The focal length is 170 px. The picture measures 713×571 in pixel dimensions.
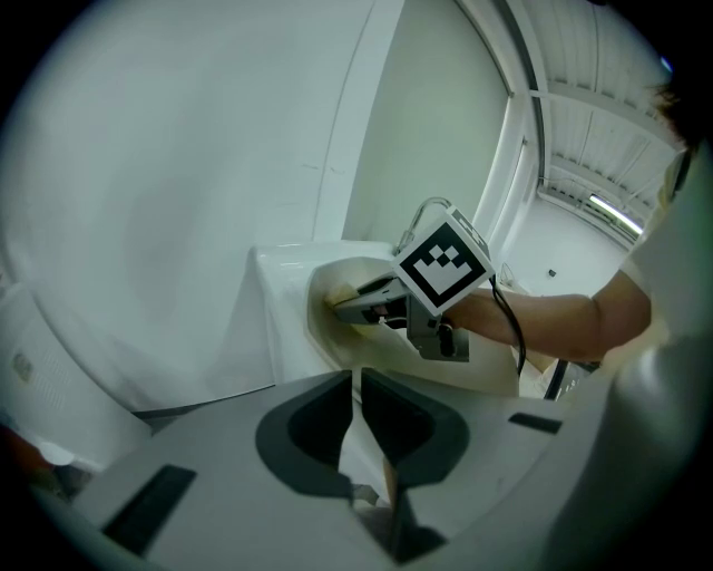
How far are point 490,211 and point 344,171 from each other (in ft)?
5.593

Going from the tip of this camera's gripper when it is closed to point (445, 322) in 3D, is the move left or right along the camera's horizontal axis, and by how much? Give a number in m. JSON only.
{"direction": "right", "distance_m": 0.094}

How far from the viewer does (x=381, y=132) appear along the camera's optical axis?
499mm

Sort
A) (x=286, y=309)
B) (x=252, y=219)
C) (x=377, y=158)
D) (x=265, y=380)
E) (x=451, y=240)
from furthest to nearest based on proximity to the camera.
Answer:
(x=265, y=380), (x=377, y=158), (x=252, y=219), (x=286, y=309), (x=451, y=240)

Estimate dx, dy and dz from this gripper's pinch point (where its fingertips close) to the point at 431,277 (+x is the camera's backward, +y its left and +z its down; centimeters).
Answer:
(-2.0, -5.3, -6.0)

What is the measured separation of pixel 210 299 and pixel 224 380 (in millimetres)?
407

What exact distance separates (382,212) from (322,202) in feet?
1.258

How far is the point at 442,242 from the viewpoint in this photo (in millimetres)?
120

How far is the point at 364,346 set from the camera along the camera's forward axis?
0.827 feet

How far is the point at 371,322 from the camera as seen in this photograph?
199mm

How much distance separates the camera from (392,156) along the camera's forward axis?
58.3 centimetres

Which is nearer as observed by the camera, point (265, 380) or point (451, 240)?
point (451, 240)

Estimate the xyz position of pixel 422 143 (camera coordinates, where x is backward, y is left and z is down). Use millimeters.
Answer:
(-614, -308, -662)

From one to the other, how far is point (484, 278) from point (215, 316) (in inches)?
22.90

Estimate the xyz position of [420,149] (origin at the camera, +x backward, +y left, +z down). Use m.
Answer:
(-0.632, -0.299, -0.633)

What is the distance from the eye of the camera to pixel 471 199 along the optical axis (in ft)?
3.962

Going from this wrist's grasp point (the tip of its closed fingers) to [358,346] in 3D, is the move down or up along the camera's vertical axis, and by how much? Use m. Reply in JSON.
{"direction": "down", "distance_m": 0.039}

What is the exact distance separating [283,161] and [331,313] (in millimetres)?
349

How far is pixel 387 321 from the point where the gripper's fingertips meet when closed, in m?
0.091

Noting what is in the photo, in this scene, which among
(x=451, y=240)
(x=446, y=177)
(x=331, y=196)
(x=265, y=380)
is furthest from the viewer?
(x=446, y=177)

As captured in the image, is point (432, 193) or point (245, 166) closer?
point (245, 166)

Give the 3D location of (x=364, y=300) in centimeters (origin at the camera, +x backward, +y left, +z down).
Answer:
(-19.8, -1.0, 1.8)

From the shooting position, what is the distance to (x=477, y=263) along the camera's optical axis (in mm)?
111

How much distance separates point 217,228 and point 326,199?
276 millimetres

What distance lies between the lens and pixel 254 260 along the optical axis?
0.360 m

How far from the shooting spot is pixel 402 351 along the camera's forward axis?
0.264 metres

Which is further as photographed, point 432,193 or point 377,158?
point 432,193
